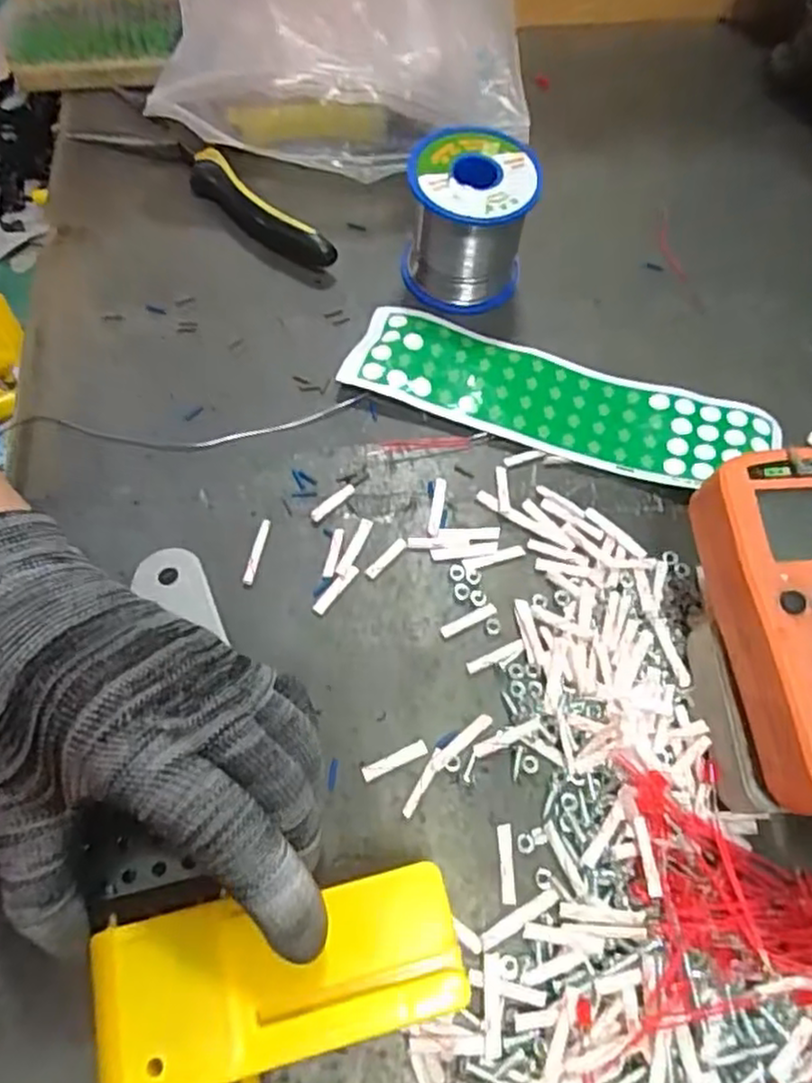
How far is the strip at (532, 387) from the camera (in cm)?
36.7
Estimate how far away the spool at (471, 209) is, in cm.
38.0
